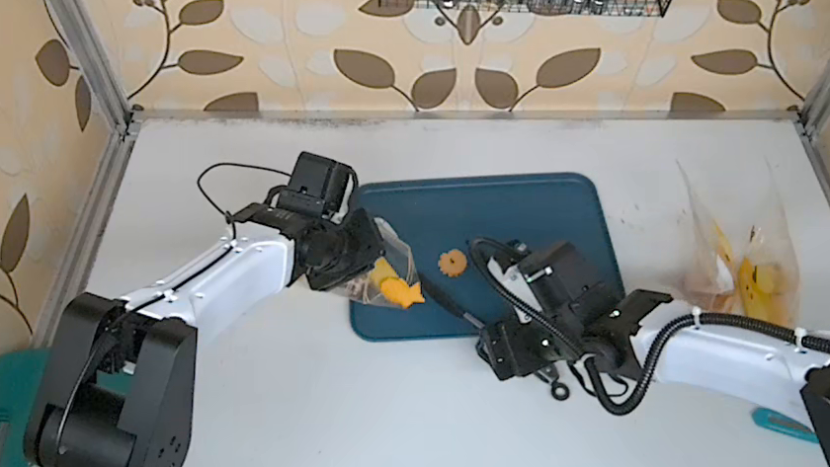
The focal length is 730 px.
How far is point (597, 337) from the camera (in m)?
0.67
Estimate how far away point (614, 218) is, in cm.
109.5
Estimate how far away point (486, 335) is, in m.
0.83
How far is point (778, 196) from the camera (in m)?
1.14
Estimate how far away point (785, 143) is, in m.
1.21
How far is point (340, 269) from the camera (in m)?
0.82
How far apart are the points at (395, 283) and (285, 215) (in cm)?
32.8
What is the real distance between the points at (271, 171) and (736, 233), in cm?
63.5
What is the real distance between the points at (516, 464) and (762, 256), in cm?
45.0
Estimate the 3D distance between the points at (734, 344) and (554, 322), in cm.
23.2
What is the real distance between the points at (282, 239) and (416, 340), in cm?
35.8
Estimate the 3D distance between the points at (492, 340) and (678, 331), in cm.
26.2
